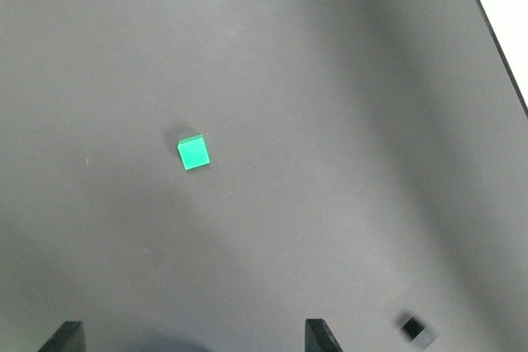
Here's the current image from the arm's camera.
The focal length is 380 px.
grip width for the green cube ... 3.9 cm
